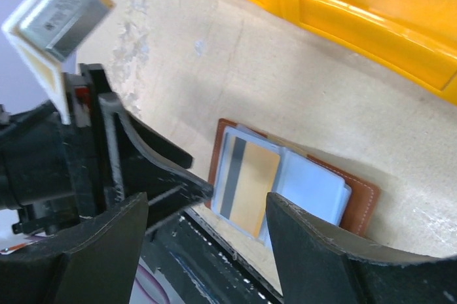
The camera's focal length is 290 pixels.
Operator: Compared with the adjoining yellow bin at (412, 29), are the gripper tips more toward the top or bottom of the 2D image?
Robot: bottom
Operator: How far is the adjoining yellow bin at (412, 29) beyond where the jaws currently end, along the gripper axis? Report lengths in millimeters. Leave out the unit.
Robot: 54
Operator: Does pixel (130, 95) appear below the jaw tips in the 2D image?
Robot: no
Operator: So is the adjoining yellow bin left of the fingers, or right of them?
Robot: right
